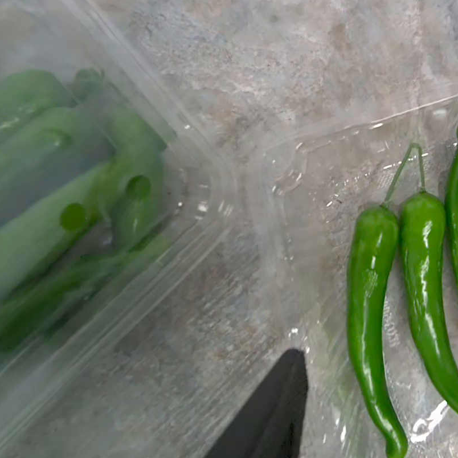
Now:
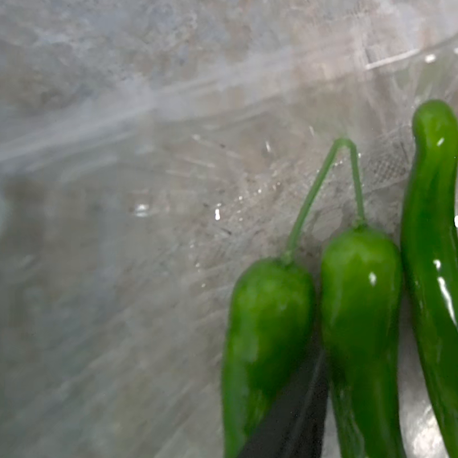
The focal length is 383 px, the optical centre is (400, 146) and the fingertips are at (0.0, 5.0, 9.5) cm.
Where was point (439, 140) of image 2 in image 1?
out of view
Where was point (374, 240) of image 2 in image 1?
[431, 198]
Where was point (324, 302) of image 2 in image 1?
[404, 229]
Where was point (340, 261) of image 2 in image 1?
[415, 206]
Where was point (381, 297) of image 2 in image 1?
[434, 229]
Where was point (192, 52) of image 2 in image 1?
[319, 98]
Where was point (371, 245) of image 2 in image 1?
[430, 199]
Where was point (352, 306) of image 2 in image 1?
[421, 231]
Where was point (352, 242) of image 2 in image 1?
[420, 197]
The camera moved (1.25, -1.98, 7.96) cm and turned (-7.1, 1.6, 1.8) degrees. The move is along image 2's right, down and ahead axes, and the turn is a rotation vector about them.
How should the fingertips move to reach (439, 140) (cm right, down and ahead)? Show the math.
In image 1: out of view, so can't triangulate
Depth by eye ≈ 10.1 cm
Right of the camera = (x - centre x) * depth / focal length = (439 - 400) * 10.1 / 383 = 1.0 cm
Down from the camera = (y - centre y) * depth / focal length = (140 - 146) * 10.1 / 383 = -0.2 cm
Offset = (right, down, depth) - fingertips = (1.0, -0.2, 10.1) - (0.0, 5.0, 9.5) = (1.0, -5.2, 0.6) cm
If I closed now, would that point be between the fingertips? no
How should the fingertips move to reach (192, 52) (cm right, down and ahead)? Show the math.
In image 1: (319, 98)
Lens distortion: small
Without the rotation = (319, 98) rotated by (7.1, -1.6, -1.8) degrees = (303, 51)
Shift in x = 303 - 192 = 111 px
Pixels from centre = 303 - 400 = -97 px
Depth = (focal length * move right - pixels from centre * move ahead) / shift = (383 * 1.25 - (-97) * 7.96) / 111 = (478.75 - (-772.12)) / 111 = 1250.87 / 111 = 11.3 cm
Right of the camera ≈ -6.1 cm
Down from the camera ≈ -2.6 cm
Offset = (right, down, depth) - fingertips = (-6.1, -2.6, 11.3) - (0.0, 5.0, 9.5) = (-6.1, -7.6, 1.8) cm
If I closed now, would that point be between the fingertips? no
